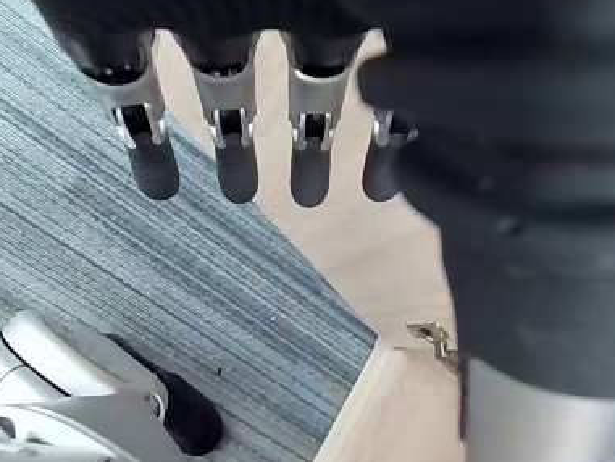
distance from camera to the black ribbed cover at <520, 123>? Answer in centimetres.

Roughly 4.9 cm from the viewpoint.

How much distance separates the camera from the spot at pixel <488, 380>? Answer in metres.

Close to 0.066 m.

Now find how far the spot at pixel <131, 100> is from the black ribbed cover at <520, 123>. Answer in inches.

roughly 4.6 in

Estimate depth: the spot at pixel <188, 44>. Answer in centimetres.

12.6 cm or so.

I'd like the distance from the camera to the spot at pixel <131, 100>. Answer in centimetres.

About 13.9 cm from the camera.

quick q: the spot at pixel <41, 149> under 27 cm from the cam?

No

